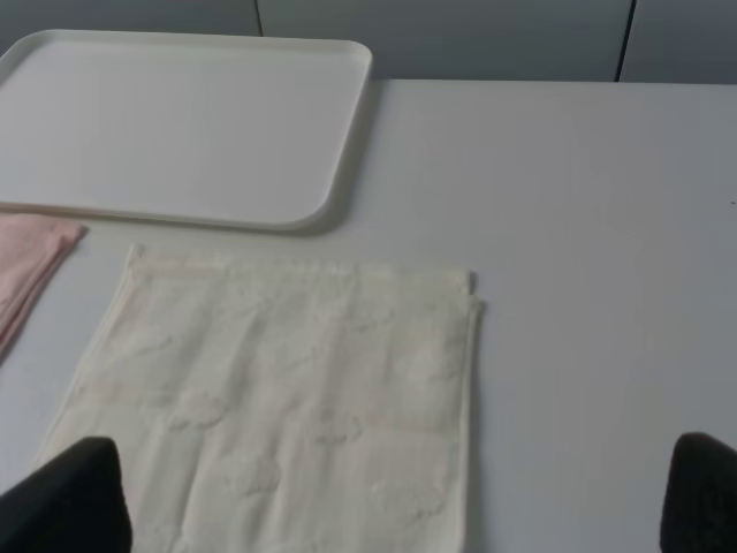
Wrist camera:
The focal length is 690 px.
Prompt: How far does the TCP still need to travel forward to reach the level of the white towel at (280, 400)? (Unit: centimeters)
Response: It's 25.1 cm.

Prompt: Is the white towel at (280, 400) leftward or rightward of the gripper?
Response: Left, that's it.

